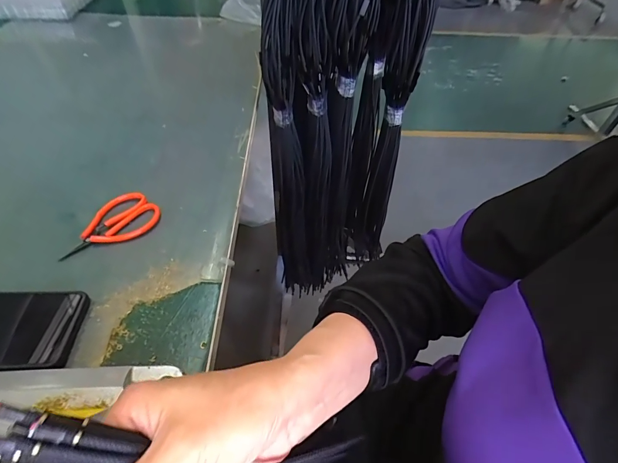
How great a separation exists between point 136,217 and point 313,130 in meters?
0.35

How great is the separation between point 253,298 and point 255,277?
10.2 centimetres

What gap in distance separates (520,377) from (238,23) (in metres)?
0.93

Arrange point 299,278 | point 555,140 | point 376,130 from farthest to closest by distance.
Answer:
point 555,140
point 299,278
point 376,130

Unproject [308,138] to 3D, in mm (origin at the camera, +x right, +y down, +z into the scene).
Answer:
(-1, -175, 663)

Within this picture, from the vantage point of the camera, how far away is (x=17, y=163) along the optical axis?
19.97 inches

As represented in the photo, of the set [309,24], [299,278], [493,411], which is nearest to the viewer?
[493,411]

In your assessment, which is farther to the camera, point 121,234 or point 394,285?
point 121,234

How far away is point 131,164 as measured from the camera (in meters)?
0.51

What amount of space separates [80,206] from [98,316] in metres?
0.17

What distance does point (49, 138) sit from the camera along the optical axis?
53.5cm

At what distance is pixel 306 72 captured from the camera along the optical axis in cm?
55.1

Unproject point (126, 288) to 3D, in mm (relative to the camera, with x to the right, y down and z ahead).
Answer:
(-191, 59, 371)

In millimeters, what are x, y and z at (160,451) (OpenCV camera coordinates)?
(-60, 89, 143)

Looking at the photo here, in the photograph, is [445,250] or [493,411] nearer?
[493,411]

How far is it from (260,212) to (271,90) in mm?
886

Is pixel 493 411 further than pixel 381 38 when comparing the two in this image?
No

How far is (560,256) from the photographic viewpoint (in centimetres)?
19.1

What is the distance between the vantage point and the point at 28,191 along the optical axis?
484mm

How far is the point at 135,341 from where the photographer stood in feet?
1.10

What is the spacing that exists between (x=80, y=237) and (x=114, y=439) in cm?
33.4

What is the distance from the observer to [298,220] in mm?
815

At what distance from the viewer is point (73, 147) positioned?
0.53 m
